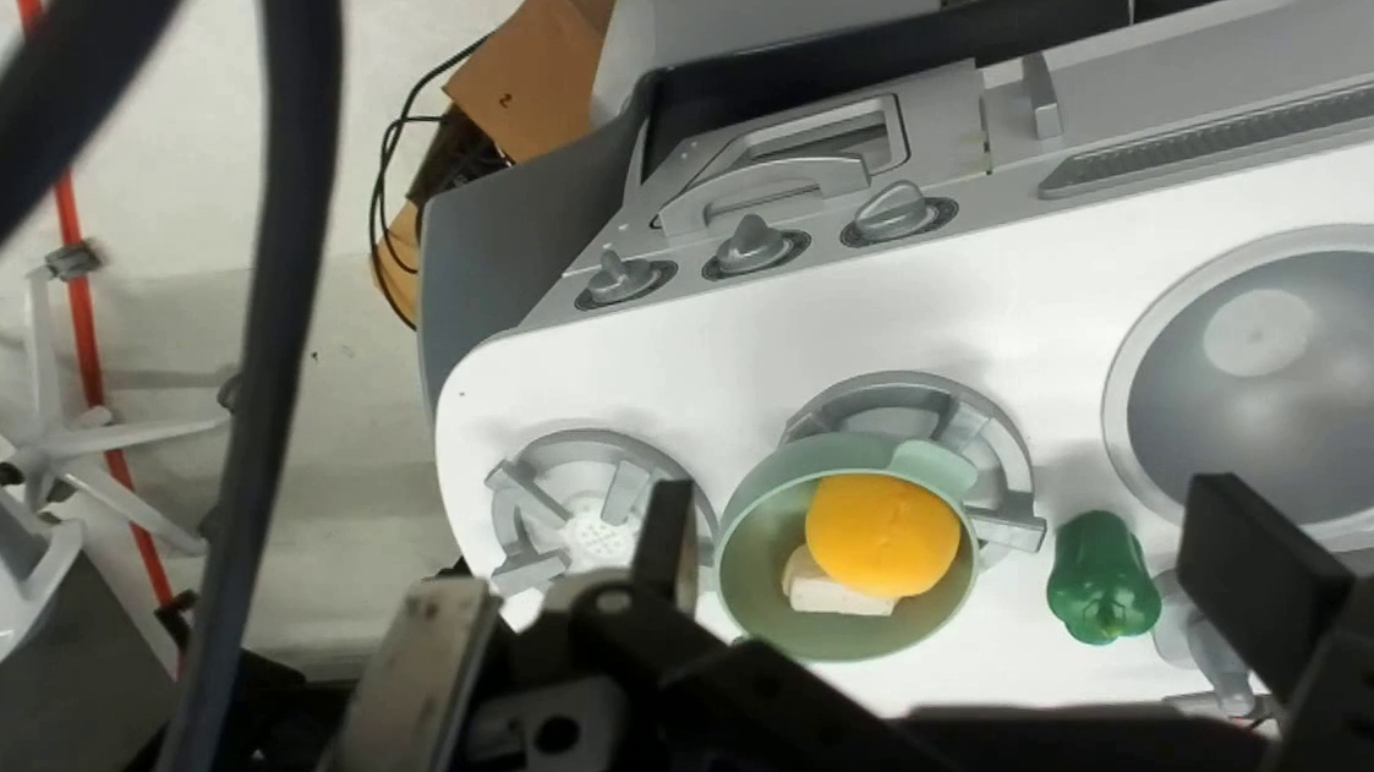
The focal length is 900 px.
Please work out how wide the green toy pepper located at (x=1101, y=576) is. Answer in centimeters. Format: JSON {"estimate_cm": 4.9}
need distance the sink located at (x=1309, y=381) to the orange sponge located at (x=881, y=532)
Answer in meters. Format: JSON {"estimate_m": 0.213}
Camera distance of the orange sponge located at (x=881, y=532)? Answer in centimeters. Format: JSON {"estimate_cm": 37.8}
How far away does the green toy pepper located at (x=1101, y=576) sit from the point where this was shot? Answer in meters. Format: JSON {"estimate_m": 0.410}
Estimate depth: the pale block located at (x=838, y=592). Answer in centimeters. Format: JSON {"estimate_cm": 41.5}
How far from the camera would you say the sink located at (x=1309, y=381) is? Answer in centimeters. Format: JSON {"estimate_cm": 41.1}
